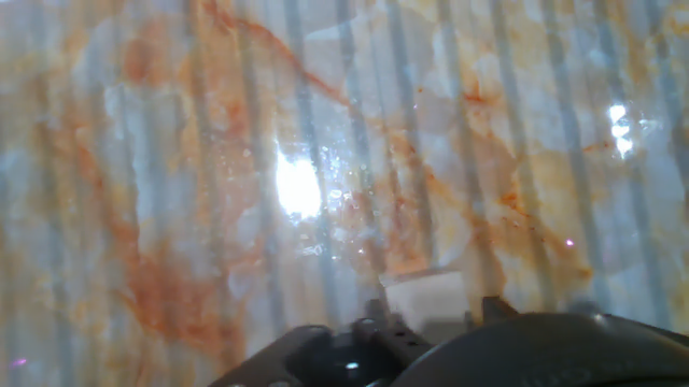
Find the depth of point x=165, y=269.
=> 41.8 cm
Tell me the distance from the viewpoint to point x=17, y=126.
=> 43.1 cm
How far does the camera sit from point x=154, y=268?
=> 41.8 cm
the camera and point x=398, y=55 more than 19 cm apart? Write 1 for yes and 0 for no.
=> 1
